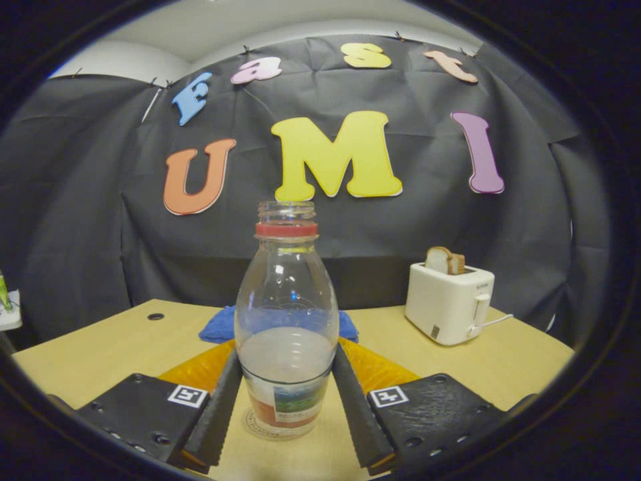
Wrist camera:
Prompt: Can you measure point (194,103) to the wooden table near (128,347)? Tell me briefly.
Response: Somewhere around 117.3 centimetres.

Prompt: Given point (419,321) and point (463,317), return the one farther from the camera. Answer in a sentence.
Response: That would be point (419,321).

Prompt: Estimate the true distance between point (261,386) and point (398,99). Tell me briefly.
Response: About 84.2 centimetres apart.

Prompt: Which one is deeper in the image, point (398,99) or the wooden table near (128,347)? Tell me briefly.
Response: Farther: point (398,99)

